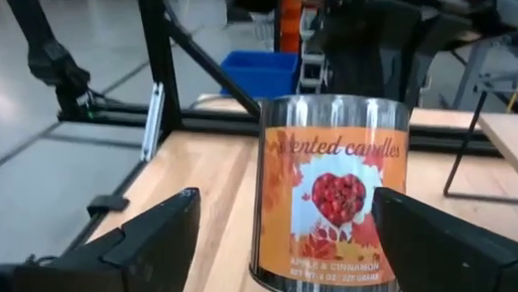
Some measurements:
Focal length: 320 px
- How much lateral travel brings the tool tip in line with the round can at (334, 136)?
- Around 2.3 cm right.
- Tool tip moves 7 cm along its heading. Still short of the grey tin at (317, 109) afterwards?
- Nope.
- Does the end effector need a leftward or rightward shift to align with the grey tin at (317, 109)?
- From what I can see, right.
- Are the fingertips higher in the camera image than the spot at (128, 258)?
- Yep.
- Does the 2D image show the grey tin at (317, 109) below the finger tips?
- Nope.
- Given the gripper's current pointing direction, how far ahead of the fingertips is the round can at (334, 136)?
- Looks like 3.1 cm.
